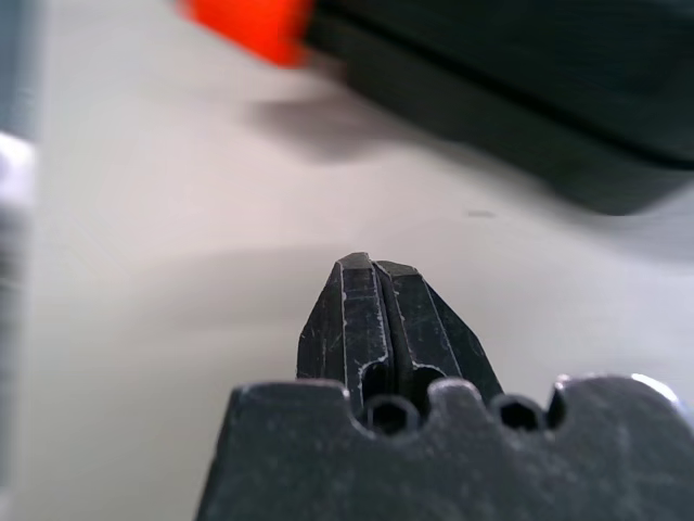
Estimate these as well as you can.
[request] What depth would a depth sensor at the camera report for the point at column 368, row 144 in millimetres?
[reply] It's roughly 146 millimeters from the lens.
[request] What depth would a depth sensor at the camera report for the point at column 451, row 427 in millimetres?
[reply] It's roughly 52 millimeters from the lens.
[request] What depth would a depth sensor at the camera report for the point at column 364, row 295 in millimetres?
[reply] It's roughly 75 millimeters from the lens.
[request] What depth would a depth sensor at the camera report for the point at column 393, row 492 in millimetres?
[reply] It's roughly 44 millimeters from the lens.
